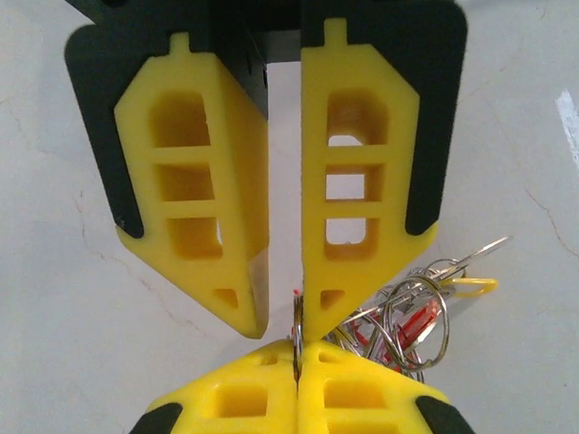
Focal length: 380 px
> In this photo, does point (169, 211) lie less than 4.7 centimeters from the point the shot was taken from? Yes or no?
No.
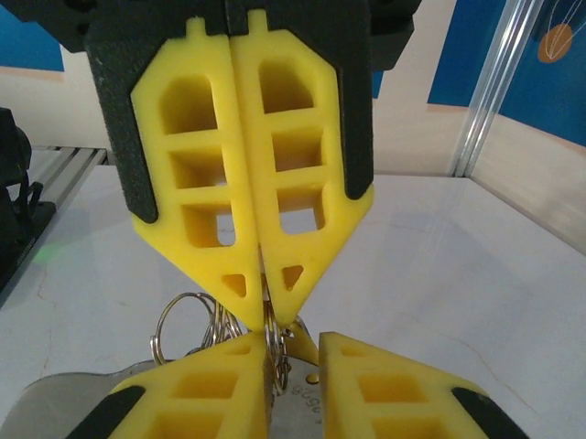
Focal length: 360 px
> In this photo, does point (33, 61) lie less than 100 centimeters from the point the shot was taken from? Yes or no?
Yes.
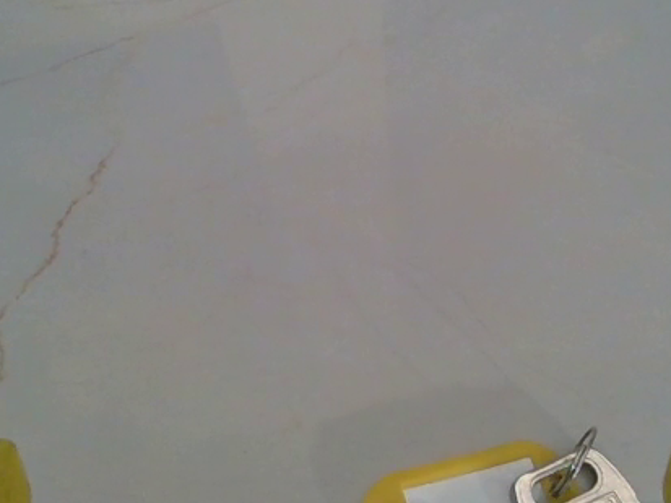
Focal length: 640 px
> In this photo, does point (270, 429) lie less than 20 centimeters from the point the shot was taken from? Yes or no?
Yes.
